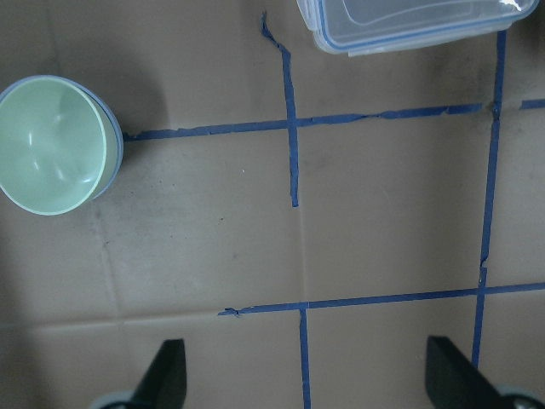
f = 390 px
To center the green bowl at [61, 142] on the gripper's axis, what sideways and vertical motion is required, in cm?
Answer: left 25.5 cm, then up 10.1 cm
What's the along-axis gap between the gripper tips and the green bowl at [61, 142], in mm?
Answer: 299 mm
